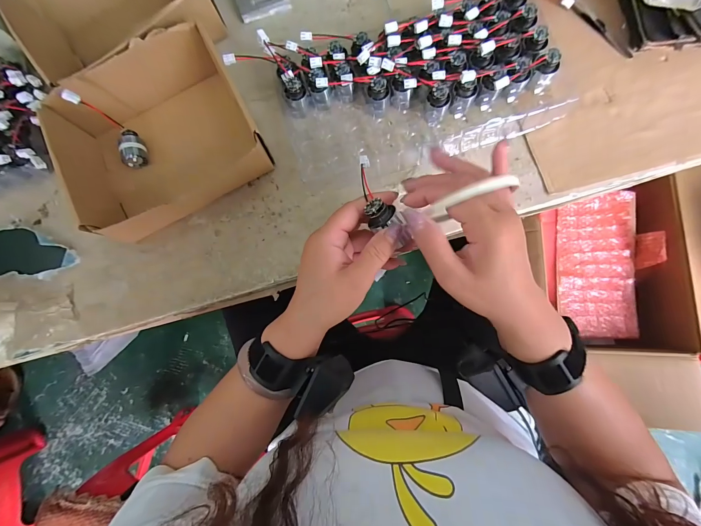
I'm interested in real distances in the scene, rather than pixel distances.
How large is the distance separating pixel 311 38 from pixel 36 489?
5.078ft

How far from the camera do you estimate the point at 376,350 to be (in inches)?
21.11

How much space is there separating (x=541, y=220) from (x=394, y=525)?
0.825 meters

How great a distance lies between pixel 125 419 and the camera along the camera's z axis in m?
1.051

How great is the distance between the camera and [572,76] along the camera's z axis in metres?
0.381

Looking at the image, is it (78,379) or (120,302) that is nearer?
(120,302)

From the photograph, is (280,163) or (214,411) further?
(280,163)

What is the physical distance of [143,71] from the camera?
14.72 inches

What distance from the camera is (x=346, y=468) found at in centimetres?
20.8

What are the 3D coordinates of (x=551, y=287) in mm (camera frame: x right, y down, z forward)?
(528, 65, 810)

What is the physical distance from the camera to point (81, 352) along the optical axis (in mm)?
1104

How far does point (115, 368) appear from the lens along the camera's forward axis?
42.55 inches

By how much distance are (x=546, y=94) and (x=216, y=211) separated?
438mm

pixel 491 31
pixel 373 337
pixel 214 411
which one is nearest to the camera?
pixel 214 411

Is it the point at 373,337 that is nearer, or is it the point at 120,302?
the point at 120,302

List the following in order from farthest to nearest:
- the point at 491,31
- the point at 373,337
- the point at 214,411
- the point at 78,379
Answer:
the point at 78,379 > the point at 373,337 > the point at 491,31 > the point at 214,411

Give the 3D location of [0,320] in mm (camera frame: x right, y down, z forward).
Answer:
(-435, 71, 383)

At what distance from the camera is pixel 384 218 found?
258 millimetres

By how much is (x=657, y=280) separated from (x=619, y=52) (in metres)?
0.696

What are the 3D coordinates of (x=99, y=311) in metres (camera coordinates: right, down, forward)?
(-0.312, 0.060, 0.383)

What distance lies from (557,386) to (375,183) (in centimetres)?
27.6

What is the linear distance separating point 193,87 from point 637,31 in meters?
0.557

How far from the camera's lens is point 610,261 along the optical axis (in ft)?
2.715
